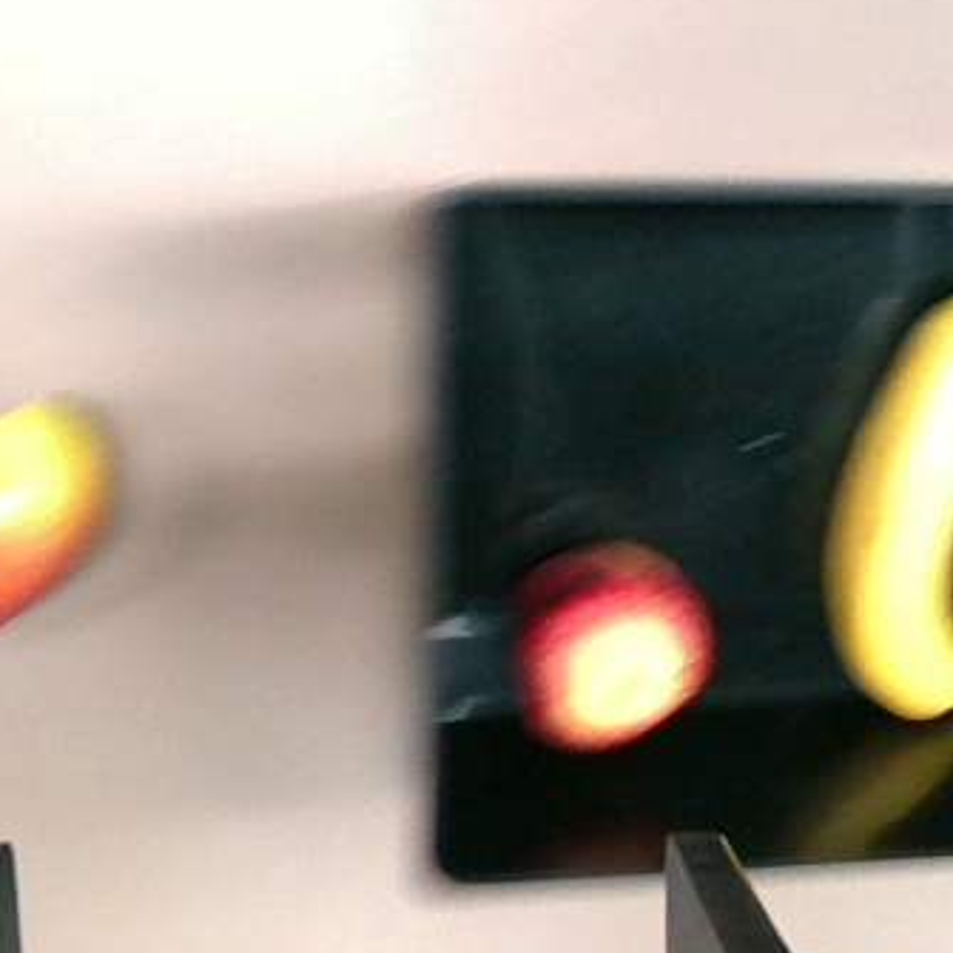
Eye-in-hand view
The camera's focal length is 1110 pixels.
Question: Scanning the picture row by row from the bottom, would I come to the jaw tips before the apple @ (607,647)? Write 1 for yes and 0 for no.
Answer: 1

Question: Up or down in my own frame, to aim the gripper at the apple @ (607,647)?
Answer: down

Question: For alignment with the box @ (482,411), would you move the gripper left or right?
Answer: right

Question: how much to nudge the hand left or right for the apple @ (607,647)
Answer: 8.1 cm right

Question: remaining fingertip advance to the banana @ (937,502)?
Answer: roughly 26.3 cm

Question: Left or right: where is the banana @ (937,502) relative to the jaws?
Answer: right

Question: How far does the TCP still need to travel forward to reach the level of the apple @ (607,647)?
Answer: roughly 24.8 cm

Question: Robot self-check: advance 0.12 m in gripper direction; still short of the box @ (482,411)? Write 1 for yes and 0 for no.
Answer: 1

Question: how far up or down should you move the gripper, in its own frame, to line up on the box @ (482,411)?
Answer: 5.3 cm up

